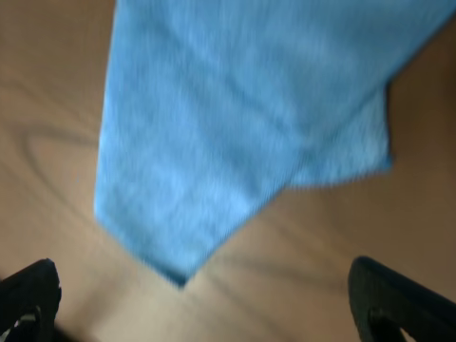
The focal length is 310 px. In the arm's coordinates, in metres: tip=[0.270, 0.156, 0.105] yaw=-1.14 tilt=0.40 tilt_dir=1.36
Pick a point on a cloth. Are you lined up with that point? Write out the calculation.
Cloth: pixel (248, 79)
Spot straight below the gripper: (254, 190)
Gap right in the picture ≈ -0.006 m
Gap up in the picture ≈ 0.070 m
Picture right, in the arm's axes = (cos(yaw), sin(yaw)) = (cos(-1.14), sin(-1.14)) = (0.418, -0.909)
Picture up, in the arm's axes = (-sin(yaw), cos(yaw)) = (0.909, 0.418)
Move = gap right × picture right + gap up × picture up = -0.006 × (0.418, -0.909) + 0.070 × (0.909, 0.418) = (0.061, 0.035) m
New position = tip + move = (0.270, 0.156) + (0.061, 0.035) = (0.331, 0.191) m
Distance to move = √(0.061² + 0.035²) = 0.070 m
Lined up (within 0.02 m)? 0.070 ≥ 0.02, so no
